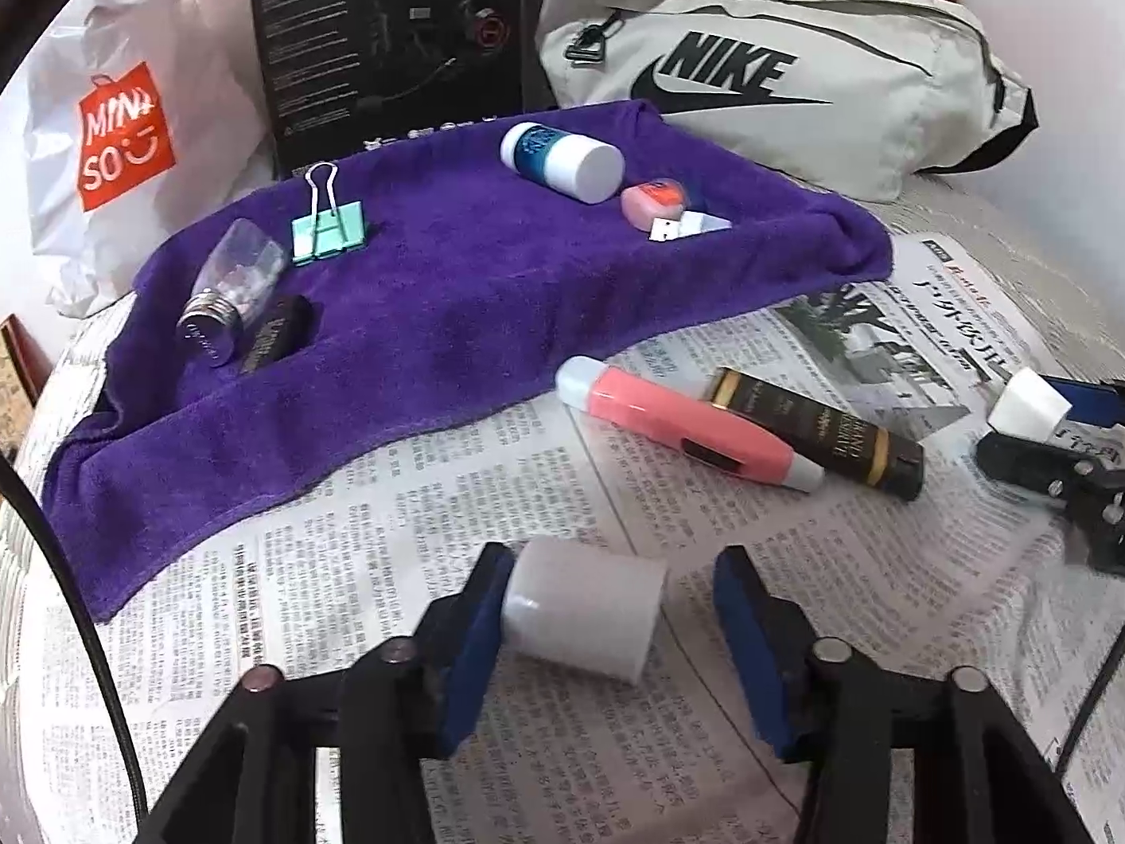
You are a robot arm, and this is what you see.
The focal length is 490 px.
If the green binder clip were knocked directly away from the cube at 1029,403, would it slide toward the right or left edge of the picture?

left

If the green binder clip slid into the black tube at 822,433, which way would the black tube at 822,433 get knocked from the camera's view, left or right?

right

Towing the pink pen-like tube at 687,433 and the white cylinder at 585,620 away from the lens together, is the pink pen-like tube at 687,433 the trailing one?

no

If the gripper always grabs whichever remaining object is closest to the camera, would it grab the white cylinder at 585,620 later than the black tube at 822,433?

no

